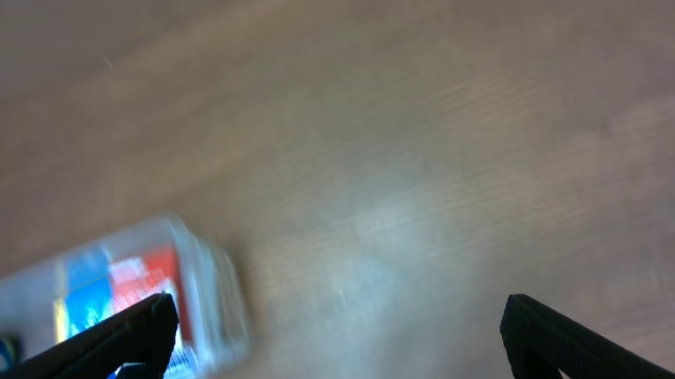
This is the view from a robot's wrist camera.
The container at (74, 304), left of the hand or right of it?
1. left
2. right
1. left
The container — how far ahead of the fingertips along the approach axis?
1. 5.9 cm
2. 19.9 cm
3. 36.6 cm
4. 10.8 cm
2. 19.9 cm
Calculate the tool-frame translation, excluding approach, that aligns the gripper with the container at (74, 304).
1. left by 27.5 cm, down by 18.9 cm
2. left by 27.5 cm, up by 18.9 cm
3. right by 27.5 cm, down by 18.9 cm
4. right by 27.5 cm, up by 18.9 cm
1. left by 27.5 cm, down by 18.9 cm
